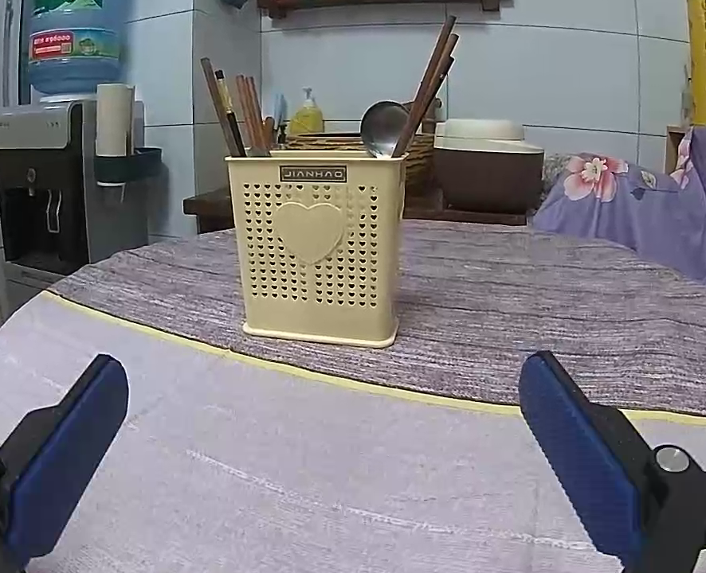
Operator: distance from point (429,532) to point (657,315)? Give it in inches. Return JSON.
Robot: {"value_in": 13.5}
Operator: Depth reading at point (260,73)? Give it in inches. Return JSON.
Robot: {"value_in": 56.5}
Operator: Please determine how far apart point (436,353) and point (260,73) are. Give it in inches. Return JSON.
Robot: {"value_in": 52.0}
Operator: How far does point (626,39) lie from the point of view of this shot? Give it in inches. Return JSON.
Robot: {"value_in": 44.9}
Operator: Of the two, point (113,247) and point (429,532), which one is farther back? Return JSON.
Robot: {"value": "point (113,247)"}
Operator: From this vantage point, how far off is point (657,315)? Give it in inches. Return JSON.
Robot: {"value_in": 16.4}
